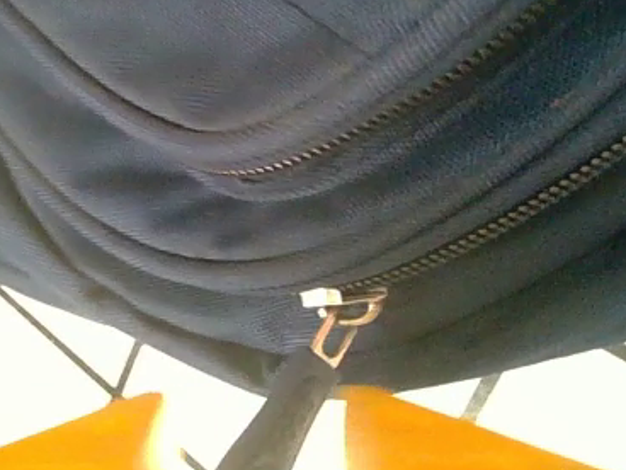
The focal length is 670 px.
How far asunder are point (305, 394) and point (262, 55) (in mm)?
59

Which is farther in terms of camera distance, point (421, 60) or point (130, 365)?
point (130, 365)

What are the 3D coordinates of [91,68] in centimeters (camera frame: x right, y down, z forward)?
(-4.3, -3.2, 12.5)

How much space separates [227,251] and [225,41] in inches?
1.81

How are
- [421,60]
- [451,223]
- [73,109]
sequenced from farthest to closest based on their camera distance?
1. [73,109]
2. [451,223]
3. [421,60]

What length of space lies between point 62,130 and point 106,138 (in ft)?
0.045

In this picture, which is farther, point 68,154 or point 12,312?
point 12,312

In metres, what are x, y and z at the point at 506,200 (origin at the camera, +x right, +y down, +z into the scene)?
(0.031, -0.006, 0.111)

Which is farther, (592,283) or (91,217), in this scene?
(91,217)

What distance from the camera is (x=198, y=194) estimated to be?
5.46 inches

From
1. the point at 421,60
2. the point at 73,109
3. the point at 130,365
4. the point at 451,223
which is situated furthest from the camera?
the point at 130,365

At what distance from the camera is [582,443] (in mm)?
170

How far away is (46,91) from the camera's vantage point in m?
0.150

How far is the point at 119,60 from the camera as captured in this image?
120 mm

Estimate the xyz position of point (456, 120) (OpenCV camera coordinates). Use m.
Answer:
(0.022, -0.018, 0.105)

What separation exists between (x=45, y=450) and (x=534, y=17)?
81 millimetres

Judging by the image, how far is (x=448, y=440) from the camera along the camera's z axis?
3.03 inches

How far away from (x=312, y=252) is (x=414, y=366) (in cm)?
3.9

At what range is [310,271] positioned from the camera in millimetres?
130

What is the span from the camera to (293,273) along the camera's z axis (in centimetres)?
13.2

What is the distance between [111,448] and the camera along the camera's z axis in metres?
0.073

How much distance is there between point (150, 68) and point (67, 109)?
0.136 feet

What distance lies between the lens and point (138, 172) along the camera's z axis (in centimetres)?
14.4
